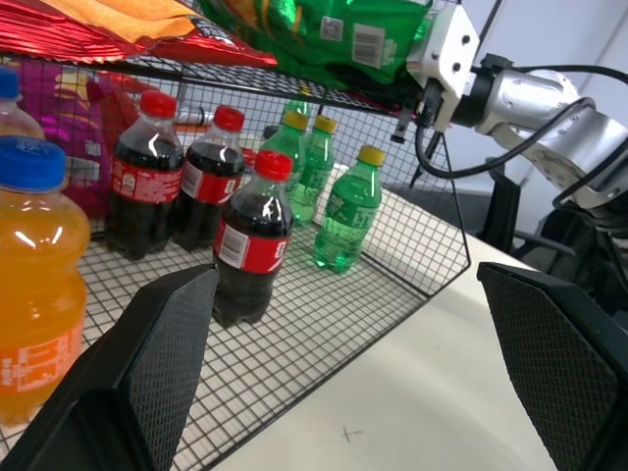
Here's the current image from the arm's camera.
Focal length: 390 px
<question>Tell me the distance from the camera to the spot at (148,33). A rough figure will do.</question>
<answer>6 inches from the camera.</answer>
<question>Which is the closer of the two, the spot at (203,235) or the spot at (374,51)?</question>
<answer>The spot at (374,51) is closest.</answer>
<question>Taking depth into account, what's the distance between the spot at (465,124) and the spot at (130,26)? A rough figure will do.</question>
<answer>Just about 11 inches.</answer>
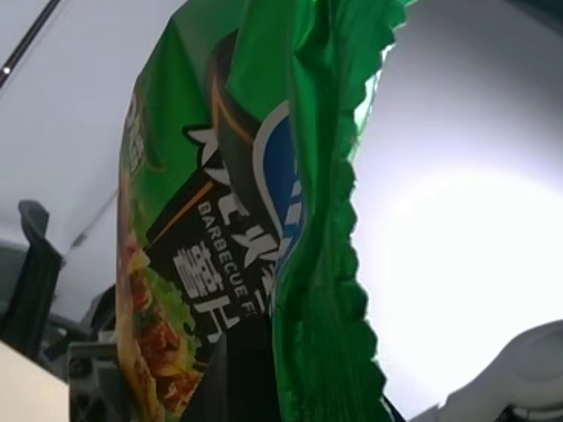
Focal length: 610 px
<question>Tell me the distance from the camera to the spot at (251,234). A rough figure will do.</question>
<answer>4 inches from the camera.</answer>
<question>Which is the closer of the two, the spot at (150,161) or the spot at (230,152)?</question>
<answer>The spot at (230,152) is closest.</answer>
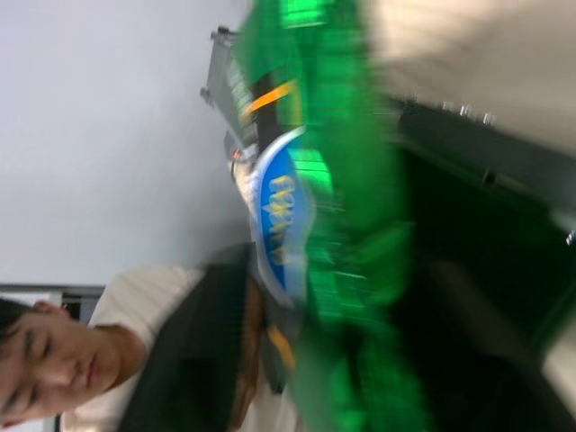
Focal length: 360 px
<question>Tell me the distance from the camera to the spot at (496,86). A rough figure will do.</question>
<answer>7 inches from the camera.</answer>
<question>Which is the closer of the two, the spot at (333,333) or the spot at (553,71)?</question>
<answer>The spot at (333,333) is closest.</answer>
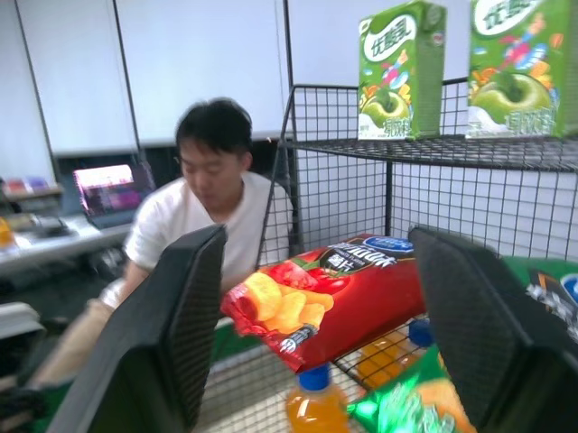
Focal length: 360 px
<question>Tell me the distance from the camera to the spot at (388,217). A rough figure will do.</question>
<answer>16 inches from the camera.</answer>
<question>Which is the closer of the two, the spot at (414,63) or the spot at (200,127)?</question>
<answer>The spot at (414,63) is closest.</answer>
